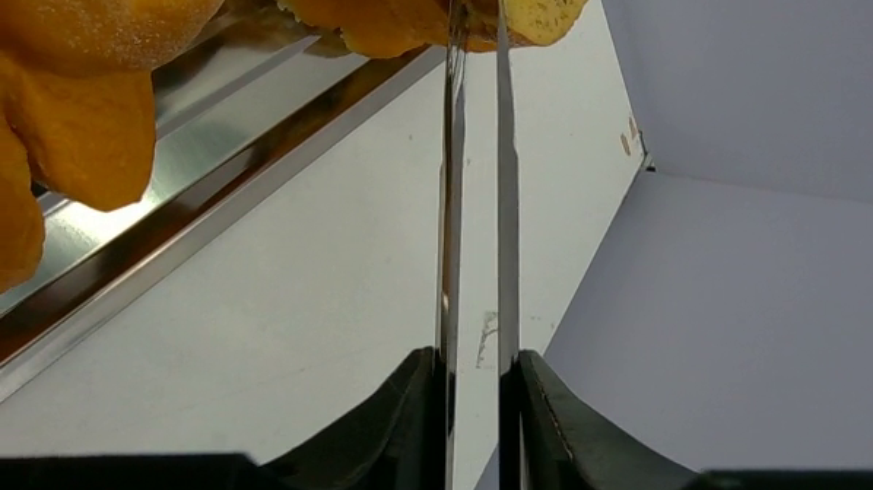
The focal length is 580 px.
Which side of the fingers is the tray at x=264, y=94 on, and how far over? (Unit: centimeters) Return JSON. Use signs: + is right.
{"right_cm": -9.0}
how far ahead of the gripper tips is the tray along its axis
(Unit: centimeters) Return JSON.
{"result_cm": 12.9}
